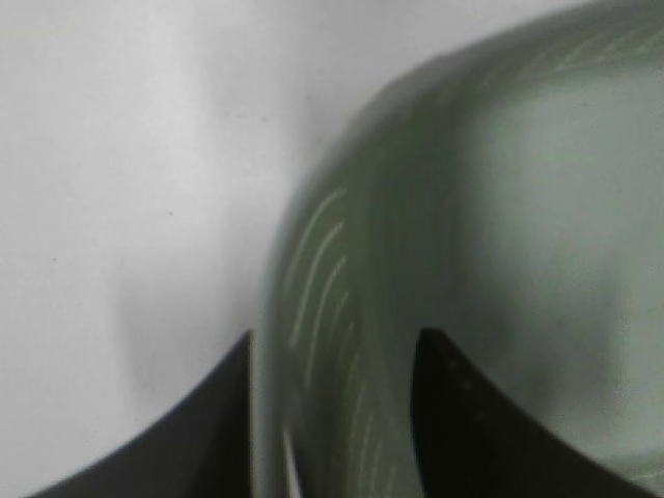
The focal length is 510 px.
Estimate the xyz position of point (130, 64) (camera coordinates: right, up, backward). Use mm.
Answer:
(-53, 44, -133)

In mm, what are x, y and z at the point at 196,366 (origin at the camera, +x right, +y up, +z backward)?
(-42, -40, -155)

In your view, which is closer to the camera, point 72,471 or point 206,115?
point 206,115

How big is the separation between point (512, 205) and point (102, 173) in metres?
0.114

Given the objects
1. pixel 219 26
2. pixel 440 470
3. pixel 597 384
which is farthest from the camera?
pixel 597 384

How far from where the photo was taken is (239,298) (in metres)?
0.150

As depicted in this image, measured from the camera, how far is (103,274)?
14.6cm

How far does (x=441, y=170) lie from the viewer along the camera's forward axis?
0.142 m

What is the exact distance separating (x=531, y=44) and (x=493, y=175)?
0.116 ft

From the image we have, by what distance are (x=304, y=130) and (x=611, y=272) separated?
0.099m

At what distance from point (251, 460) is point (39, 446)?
0.102 metres

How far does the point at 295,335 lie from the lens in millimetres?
152

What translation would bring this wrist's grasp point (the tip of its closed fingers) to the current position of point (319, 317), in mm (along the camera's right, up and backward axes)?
(-7, 8, -31)

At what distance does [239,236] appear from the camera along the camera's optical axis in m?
0.145

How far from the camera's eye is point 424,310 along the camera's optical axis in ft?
0.499

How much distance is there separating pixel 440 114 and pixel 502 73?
1.9 cm

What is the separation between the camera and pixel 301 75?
135mm

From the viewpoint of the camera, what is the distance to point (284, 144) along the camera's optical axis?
0.457 feet

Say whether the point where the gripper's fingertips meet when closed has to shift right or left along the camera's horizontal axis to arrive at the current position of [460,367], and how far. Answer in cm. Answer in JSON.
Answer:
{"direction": "right", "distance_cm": 2.2}

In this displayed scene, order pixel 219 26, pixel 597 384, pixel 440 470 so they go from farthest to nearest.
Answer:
pixel 597 384 > pixel 219 26 > pixel 440 470

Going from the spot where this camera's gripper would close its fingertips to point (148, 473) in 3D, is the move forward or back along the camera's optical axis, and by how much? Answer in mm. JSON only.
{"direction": "back", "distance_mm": 54}

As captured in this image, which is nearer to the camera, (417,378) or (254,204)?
(417,378)

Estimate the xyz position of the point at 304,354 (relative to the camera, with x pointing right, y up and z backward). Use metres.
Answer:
(-0.009, -0.036, -0.152)

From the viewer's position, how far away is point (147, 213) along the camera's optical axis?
14.2 centimetres

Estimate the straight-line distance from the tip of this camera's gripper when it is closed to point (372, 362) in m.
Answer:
0.038

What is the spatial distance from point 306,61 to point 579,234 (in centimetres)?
9.2
